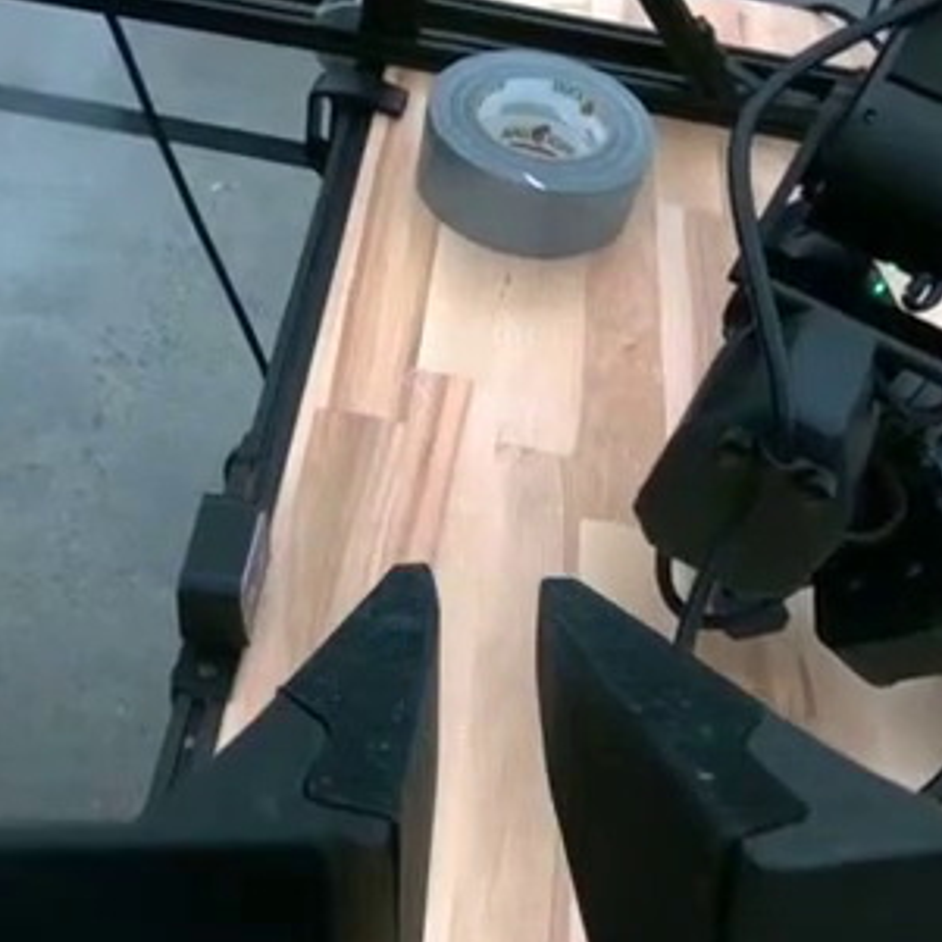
Does the wide grey tape roll at pixel (539, 133) surpass 230 mm in width? (Y/N)

N

